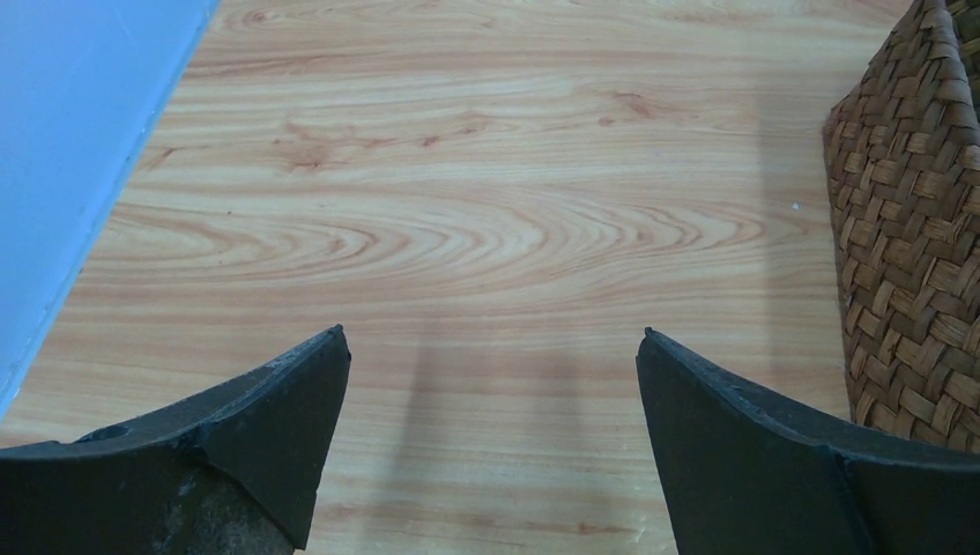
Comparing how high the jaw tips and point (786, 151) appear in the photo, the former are lower.
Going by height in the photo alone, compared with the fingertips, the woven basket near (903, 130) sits higher.
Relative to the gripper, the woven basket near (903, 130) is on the right.
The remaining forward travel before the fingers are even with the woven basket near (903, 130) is 78 mm.
